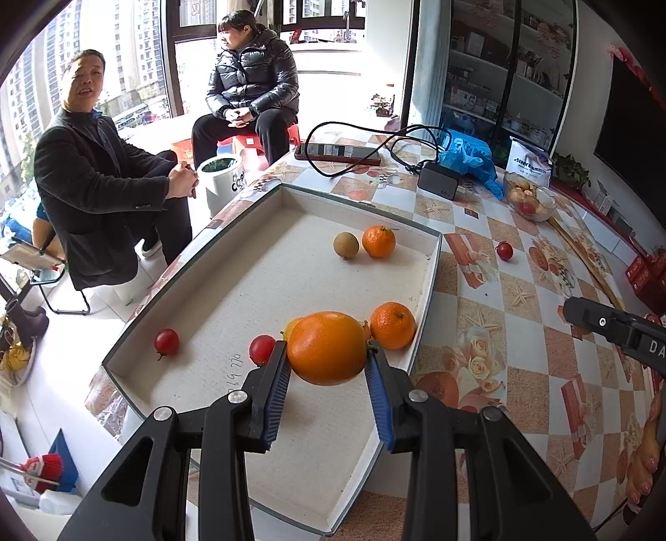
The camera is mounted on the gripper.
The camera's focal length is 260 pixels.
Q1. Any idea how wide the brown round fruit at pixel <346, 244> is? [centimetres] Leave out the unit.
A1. 2.6

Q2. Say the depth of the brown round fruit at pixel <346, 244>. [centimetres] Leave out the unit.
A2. 25.4

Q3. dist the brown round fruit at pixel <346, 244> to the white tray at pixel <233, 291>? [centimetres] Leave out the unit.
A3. 12.0

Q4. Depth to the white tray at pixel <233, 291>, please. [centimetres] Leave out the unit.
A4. 23.3

